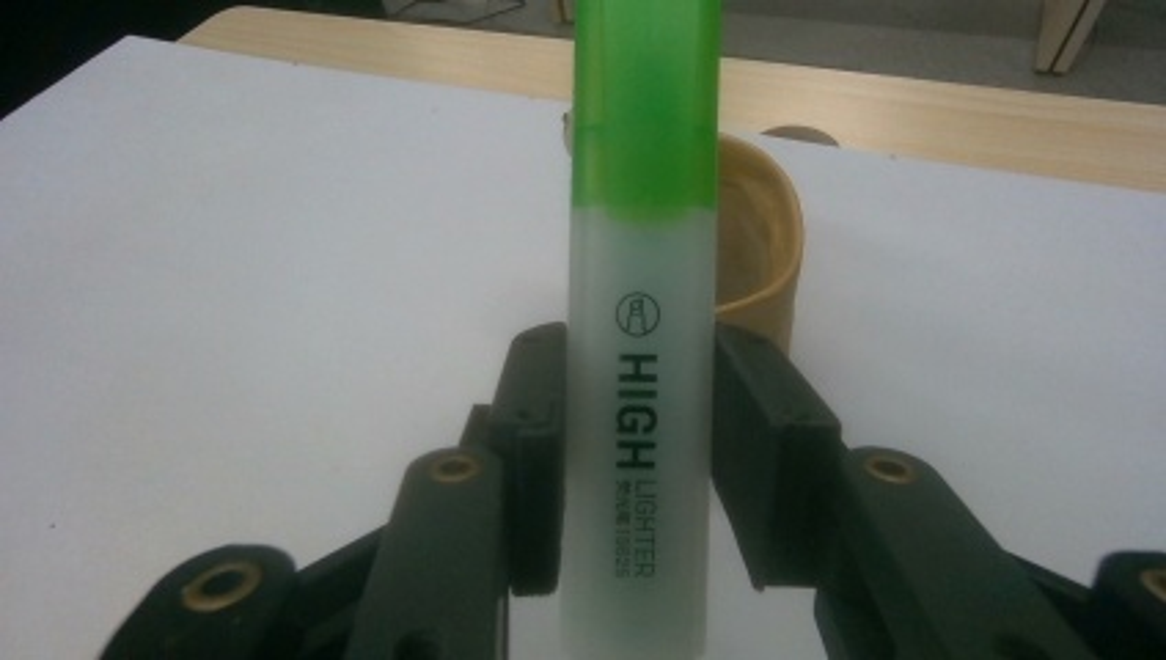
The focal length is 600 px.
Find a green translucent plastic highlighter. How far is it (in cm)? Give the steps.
Pixel: (644, 39)
Opposite edges: (570, 328), (710, 331)
Size in pixels = sqrt((710 - 570)^2 + (331 - 328)^2) = 140 px
Physical size ≈ 2.0 cm
Depth = focal length * physical size / size in pixels = 600 * 2.0 / 140 = 8.6 cm
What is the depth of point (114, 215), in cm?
35.5
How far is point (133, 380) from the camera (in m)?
0.28
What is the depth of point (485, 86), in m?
0.41
